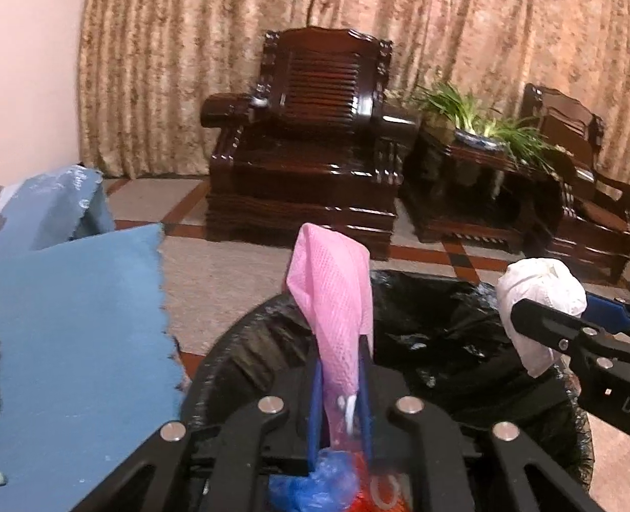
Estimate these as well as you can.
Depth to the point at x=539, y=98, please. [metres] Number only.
1.41
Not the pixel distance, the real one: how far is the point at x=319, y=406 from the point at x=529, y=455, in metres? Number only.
0.06
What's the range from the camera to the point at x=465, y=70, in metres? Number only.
1.49
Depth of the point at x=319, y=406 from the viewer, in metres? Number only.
0.08
